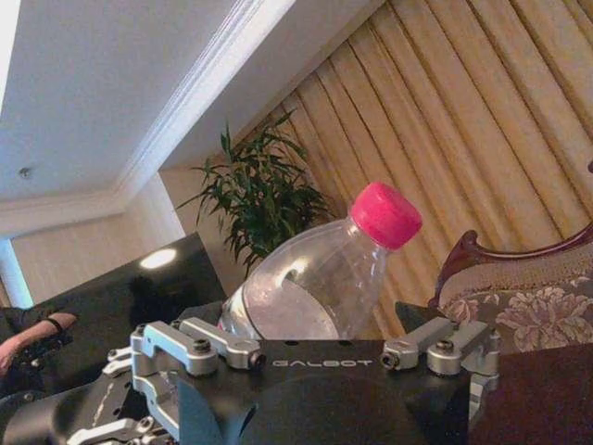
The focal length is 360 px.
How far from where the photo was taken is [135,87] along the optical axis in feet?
7.269

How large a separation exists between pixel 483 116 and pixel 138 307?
2.445 metres

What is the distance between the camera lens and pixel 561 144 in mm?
1836

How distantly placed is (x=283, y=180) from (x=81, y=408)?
2.125m

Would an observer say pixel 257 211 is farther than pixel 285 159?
No

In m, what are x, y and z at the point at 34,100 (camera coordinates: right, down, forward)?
(-1.373, -0.662, 1.904)

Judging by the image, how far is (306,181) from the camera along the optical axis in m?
2.922

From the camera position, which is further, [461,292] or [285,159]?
[285,159]

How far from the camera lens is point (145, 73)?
7.020 ft

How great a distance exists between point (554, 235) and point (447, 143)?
77.1cm

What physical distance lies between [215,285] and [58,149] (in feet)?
4.578

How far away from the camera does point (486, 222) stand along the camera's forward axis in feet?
7.041

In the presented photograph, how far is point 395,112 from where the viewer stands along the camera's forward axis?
2.370m

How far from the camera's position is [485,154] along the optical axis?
2.077 metres

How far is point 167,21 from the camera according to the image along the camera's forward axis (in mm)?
1845

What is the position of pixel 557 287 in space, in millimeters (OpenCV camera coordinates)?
(994, 236, 1355)

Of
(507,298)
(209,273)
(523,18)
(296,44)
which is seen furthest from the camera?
(209,273)

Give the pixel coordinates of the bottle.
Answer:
[320, 279]
